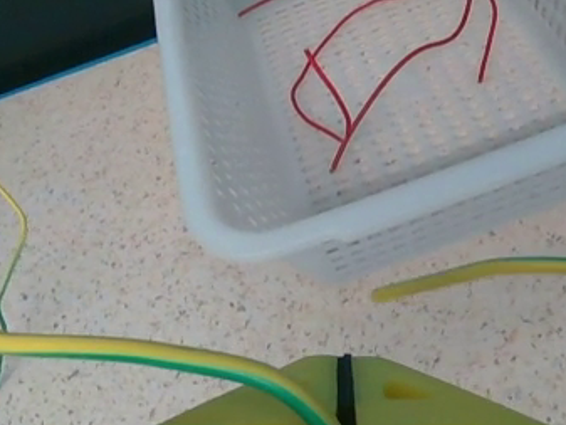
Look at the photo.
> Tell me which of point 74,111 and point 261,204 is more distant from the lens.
Point 74,111
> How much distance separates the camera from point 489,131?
39.0 centimetres
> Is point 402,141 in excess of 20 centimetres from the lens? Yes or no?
Yes
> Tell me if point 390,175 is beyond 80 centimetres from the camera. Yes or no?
No
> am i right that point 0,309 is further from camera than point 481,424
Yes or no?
Yes
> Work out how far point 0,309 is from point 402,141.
27.3 centimetres
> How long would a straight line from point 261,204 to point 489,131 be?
15.0 centimetres
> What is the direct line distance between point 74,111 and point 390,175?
27.6 centimetres
